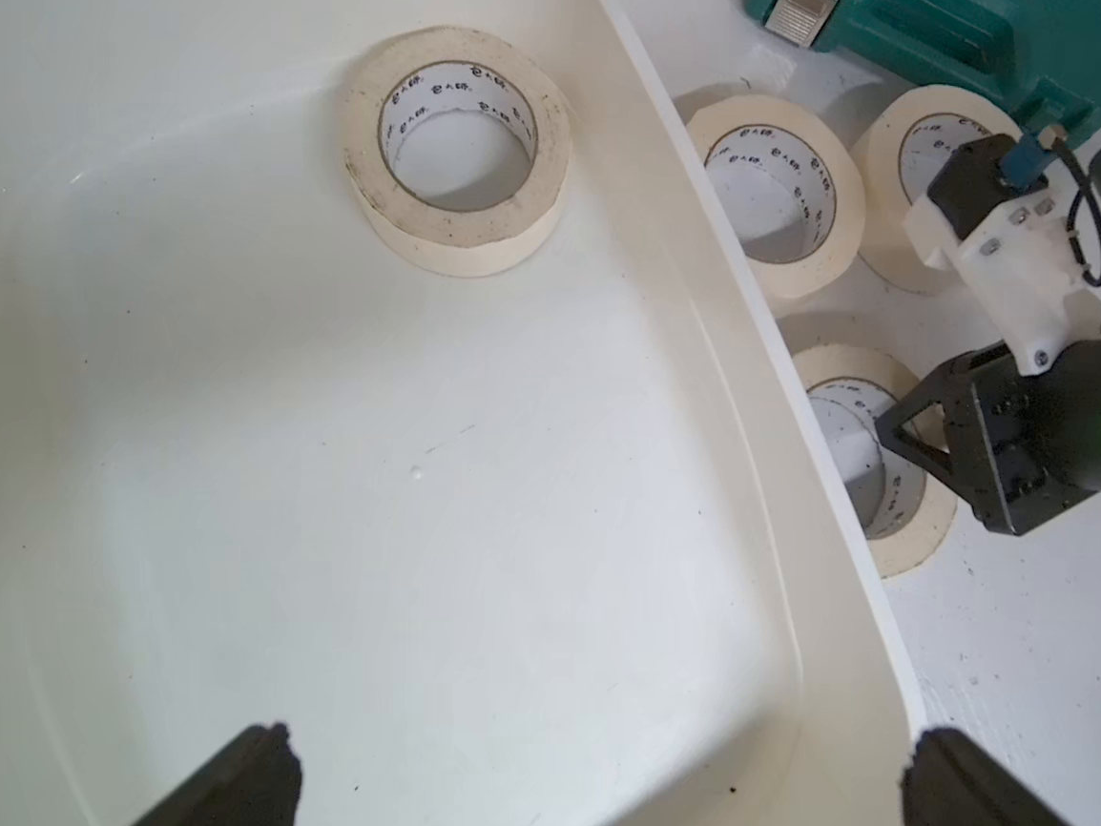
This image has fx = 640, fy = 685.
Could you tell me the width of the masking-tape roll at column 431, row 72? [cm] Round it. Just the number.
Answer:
11
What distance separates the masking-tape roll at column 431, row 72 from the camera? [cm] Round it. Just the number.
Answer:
34
